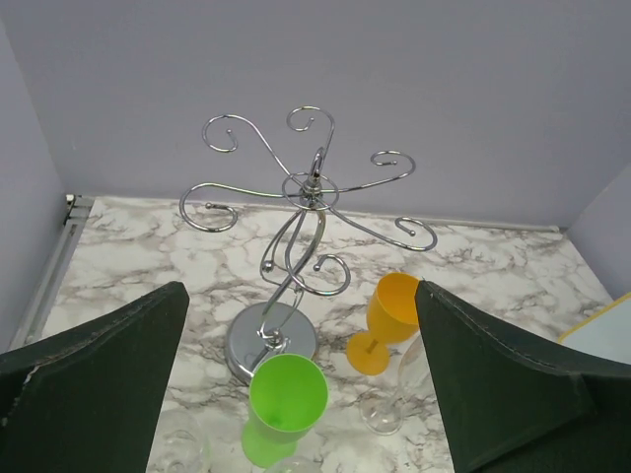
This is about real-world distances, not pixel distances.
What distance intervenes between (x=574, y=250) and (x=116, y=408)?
1099 millimetres

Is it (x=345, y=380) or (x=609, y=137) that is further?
(x=609, y=137)

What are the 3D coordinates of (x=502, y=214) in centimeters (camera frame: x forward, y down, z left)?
(95.2, -6.7, -45.5)

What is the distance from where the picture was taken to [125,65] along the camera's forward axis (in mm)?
580

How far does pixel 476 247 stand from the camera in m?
0.881

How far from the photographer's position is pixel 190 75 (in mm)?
603

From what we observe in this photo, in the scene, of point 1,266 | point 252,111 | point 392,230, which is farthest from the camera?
point 392,230

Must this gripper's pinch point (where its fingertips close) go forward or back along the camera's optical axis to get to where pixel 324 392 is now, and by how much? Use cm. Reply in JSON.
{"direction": "forward", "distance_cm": 26.3}

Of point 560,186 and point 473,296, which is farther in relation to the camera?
point 560,186

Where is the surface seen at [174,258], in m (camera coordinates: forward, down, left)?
(0.680, 0.031, 0.255)

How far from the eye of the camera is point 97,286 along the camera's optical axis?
613mm

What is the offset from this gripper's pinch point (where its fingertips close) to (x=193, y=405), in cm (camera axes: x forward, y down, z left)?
(37.7, 20.6, 16.4)

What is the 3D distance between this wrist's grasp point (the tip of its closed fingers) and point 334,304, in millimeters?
550

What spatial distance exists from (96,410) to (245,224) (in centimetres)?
69.5

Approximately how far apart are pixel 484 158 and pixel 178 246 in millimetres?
638

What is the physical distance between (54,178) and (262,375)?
0.563 metres

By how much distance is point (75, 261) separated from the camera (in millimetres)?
635

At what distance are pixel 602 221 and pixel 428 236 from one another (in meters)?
0.461

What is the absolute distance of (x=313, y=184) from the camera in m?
0.371

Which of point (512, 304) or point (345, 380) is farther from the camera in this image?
point (512, 304)

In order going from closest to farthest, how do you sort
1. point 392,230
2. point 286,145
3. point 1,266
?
point 1,266
point 286,145
point 392,230

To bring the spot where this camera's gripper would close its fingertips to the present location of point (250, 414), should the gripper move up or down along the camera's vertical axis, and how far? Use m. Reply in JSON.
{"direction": "down", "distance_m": 0.159}

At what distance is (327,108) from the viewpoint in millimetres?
676

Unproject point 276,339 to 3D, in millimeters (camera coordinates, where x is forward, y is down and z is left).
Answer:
(585, 149, 64)

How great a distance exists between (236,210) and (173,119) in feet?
0.703

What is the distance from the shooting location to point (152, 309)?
0.118 m

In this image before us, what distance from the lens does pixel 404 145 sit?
2.480ft
